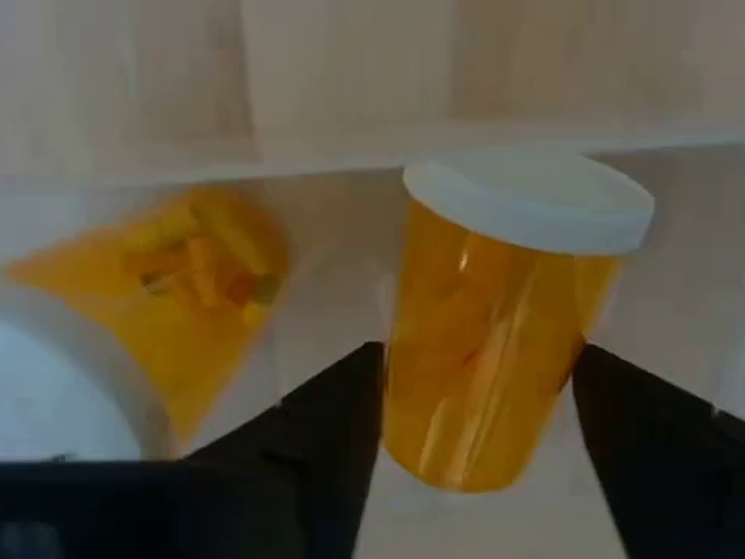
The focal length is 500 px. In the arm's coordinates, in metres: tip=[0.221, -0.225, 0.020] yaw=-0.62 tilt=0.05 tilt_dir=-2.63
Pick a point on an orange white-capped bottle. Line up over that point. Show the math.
Orange white-capped bottle: at (494, 317)
Going straight down, the gripper lands at: (488, 372)
Error right in the image ≈ 0.000 m
Error up in the image ≈ 0.019 m
Image right, in the arm's axes = (cos(yaw), sin(yaw)) = (cos(-0.62), sin(-0.62)) = (0.814, -0.581)
Image up, in the arm's axes = (-sin(yaw), cos(yaw)) = (0.581, 0.814)
Move = error right · image right + error up · image up = 0.000 · (0.814, -0.581) + 0.019 · (0.581, 0.814) = (0.011, 0.015) m
Goal = tip + move = (0.221, -0.225) + (0.011, 0.015) = (0.232, -0.210) m
Distance to move = √(0.011² + 0.015²) = 0.019 m
Lined up before moving (within 0.02 m)? 0.019 < 0.02, so yes
